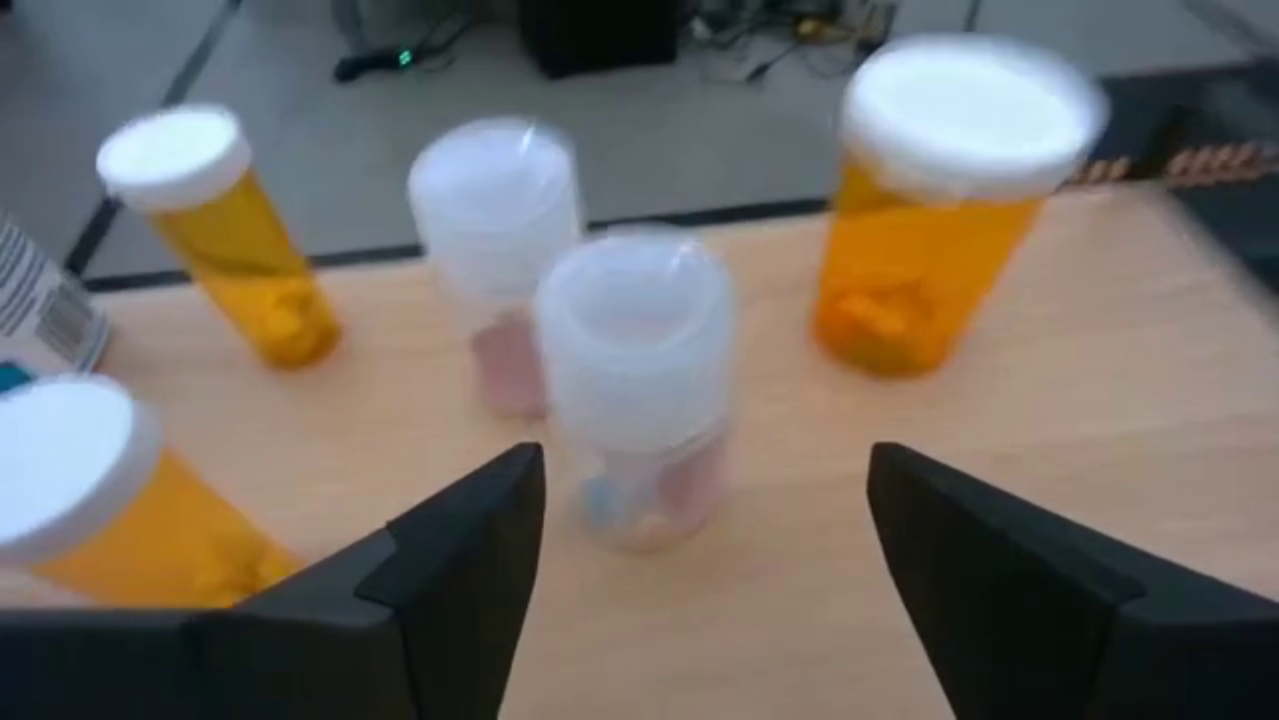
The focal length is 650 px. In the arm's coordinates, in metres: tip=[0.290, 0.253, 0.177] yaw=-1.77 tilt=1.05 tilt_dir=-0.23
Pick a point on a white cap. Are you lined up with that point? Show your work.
White cap: pixel (76, 429)
Going straight down, the gripper lands at: (688, 555)
Error right in the image ≈ -0.086 m
Error up in the image ≈ -0.007 m (as if seen from straight overhead; perspective puts the point's pixel above the landing spot)
Image right, in the arm's axes = (cos(yaw), sin(yaw)) = (cos(-1.77), sin(-1.77)) = (-0.198, -0.980)
Image up, in the arm's axes = (-sin(yaw), cos(yaw)) = (0.980, -0.198)
Move = error right × image right + error up × image up = -0.086 × (-0.198, -0.980) + (-0.007) × (0.980, -0.198) = (0.010, 0.086) m
New position = tip + move = (0.290, 0.253) + (0.010, 0.086) = (0.300, 0.339) m
Length of the move = √(0.010² + 0.086²) = 0.087 m
Lined up (within 0.02 m)? 0.087 ≥ 0.02, so no
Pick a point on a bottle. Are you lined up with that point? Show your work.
Bottle: pixel (174, 159)
Going straight down, the gripper lands at: (688, 555)
Error right in the image ≈ -0.101 m
Error up in the image ≈ 0.053 m
Image right, in the arm's axes = (cos(yaw), sin(yaw)) = (cos(-1.77), sin(-1.77)) = (-0.198, -0.980)
Image up, in the arm's axes = (-sin(yaw), cos(yaw)) = (0.980, -0.198)
Move = error right × image right + error up × image up = -0.101 × (-0.198, -0.980) + 0.053 × (0.980, -0.198) = (0.072, 0.088) m
New position = tip + move = (0.290, 0.253) + (0.072, 0.088) = (0.362, 0.341) m
Length of the move = √(0.072² + 0.088²) = 0.114 m
Lined up (within 0.02 m)? 0.114 ≥ 0.02, so no
